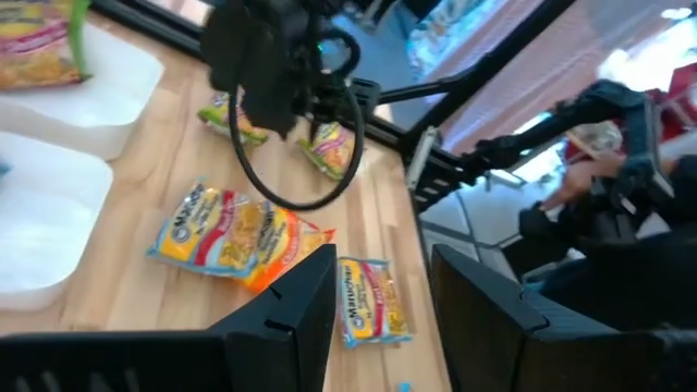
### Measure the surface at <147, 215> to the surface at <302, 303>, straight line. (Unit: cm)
44.1

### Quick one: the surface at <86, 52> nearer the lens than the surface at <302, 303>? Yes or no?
no

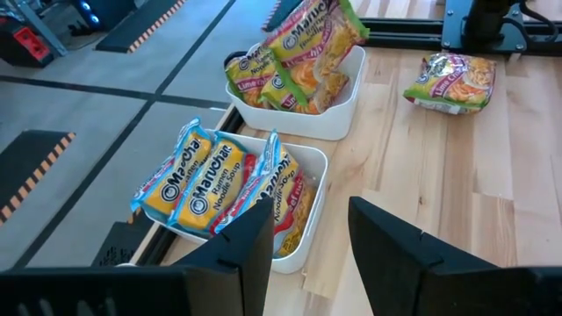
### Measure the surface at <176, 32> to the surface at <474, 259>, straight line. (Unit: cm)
285.1

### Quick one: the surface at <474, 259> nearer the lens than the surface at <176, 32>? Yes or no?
yes

